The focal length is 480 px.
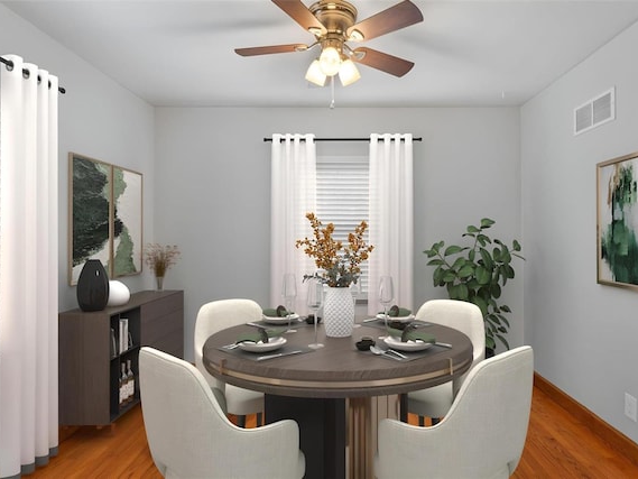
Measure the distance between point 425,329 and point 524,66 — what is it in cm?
236

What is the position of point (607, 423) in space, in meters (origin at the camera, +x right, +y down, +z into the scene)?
(1.92, 1.22, 3.14)

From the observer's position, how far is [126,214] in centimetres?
418

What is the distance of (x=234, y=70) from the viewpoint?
370 cm

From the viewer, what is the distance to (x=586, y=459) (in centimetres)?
288

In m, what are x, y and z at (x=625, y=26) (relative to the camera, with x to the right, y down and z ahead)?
(1.89, -1.31, 2.91)

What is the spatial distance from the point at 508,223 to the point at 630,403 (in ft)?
7.07

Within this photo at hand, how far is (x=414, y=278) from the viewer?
472 centimetres

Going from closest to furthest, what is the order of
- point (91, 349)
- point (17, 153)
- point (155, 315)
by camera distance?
point (17, 153)
point (91, 349)
point (155, 315)

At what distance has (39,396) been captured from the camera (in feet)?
9.08

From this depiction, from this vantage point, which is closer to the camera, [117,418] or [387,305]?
[387,305]

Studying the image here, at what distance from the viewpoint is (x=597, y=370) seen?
129 inches

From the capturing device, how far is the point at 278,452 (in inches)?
65.6

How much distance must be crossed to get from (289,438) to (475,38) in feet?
8.82

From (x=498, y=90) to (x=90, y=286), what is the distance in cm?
363

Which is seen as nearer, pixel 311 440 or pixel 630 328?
pixel 311 440

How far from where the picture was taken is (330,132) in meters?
4.73

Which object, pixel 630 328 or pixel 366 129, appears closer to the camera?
pixel 630 328

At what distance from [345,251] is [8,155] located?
1931mm

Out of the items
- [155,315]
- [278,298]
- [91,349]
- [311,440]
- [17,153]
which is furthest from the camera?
[278,298]

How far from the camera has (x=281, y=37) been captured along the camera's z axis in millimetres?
3106

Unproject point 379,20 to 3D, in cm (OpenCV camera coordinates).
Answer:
(29, -103, 225)

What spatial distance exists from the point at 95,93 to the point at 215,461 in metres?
3.14
